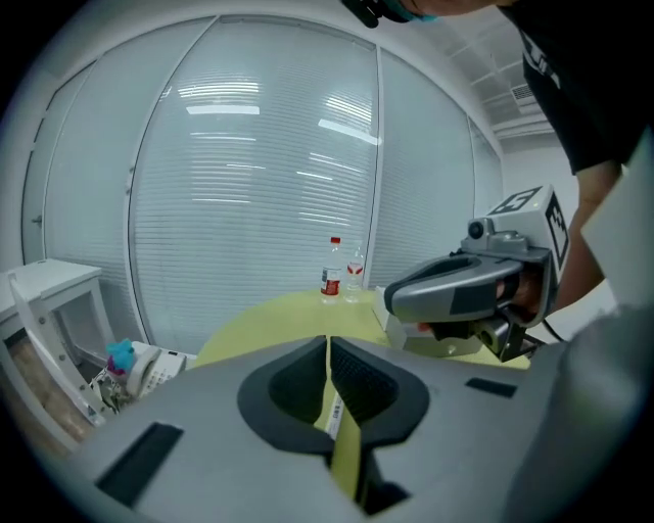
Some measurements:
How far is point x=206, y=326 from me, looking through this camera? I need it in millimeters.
565

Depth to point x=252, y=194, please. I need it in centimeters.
53.2

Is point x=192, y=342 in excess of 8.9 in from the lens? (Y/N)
Y.

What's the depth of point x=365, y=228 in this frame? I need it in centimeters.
71.4

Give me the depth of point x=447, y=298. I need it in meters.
0.082

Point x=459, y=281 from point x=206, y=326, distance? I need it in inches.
33.3

